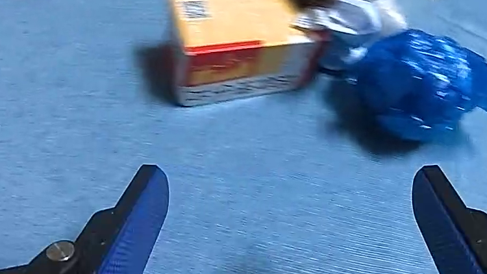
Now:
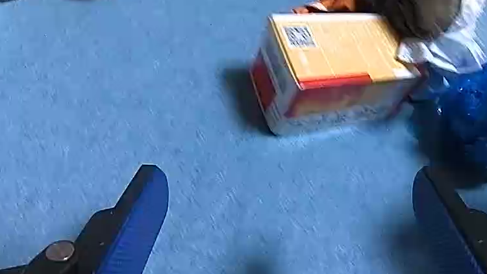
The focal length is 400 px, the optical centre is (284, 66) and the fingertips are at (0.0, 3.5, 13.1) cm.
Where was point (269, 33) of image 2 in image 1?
[169, 9]
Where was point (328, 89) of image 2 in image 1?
[219, 56]
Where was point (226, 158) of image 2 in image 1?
[135, 127]
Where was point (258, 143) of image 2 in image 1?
[165, 114]
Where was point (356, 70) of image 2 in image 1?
[249, 38]
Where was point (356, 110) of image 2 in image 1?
[261, 79]
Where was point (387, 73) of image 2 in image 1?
[281, 40]
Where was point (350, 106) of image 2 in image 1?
[253, 75]
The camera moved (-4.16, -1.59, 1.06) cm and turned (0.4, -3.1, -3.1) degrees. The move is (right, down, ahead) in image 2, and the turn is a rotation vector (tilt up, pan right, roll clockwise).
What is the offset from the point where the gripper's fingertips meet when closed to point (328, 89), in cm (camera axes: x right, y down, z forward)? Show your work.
Same point in image 1: (219, 56)
Lens distortion: small
Corrected for the turn = (219, 56) rotated by (-0.4, 3.1, 3.1) degrees = (242, 56)
Parallax in x = 242 − 328 = -86 px
Pixels from centre = 242 − 284 = -42 px
Depth = (focal length × move right − pixels from centre × move ahead) / parallax = (400 × (-4.16) − (-42) × 1.06) / (-86) = (-1664 − (-44.52)) / (-86) = -1619.48 / (-86) = 18.8 cm
Right of the camera = (x − centre x) × depth / focal length = (328 − 284) × 18.8 / 400 = 2.1 cm
Down from the camera = (y − centre y) × depth / focal length = (89 − 66) × 18.8 / 400 = 1.1 cm
Offset = (right, down, depth) − fingertips = (2.1, 1.1, 18.8) − (0.0, 3.5, 13.1) = (2.1, -2.4, 5.7) cm
Between the fingers? no
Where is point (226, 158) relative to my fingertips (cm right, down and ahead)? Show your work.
Same point in image 1: (135, 127)
Lens distortion: too large to triangulate
Depth ≈ 19.4 cm
Right of the camera ≈ -2.9 cm
Down from the camera ≈ 4.6 cm
Offset = (right, down, depth) − fingertips = (-2.9, 4.6, 19.4) − (0.0, 3.5, 13.1) = (-2.9, 1.1, 6.3) cm
Between the fingers? no
